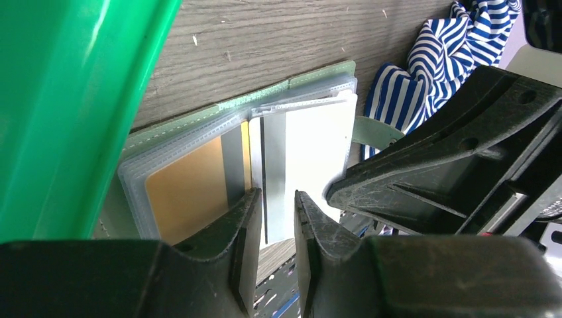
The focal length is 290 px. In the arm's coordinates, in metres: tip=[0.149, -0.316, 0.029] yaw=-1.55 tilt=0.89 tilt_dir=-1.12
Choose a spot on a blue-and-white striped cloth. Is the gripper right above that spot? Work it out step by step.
Blue-and-white striped cloth: at (459, 44)
Going straight down, the gripper lands at: (266, 189)
Gap right in the image: about 0.230 m
Gap up in the image: about 0.050 m
Image right, in the arm's axes = (cos(yaw), sin(yaw)) = (cos(-1.55), sin(-1.55)) = (0.021, -1.000)
Image up, in the arm's axes = (-sin(yaw), cos(yaw)) = (1.000, 0.021)
Move = gap right * image right + gap up * image up = 0.230 * (0.021, -1.000) + 0.050 * (1.000, 0.021) = (0.055, -0.229) m
Target = tip + move = (0.149, -0.316) + (0.055, -0.229) = (0.204, -0.545) m
Length of the move = sqrt(0.055^2 + (-0.229)^2) = 0.236 m
Lined up (within 0.02 m)? 0.236 >= 0.02, so no
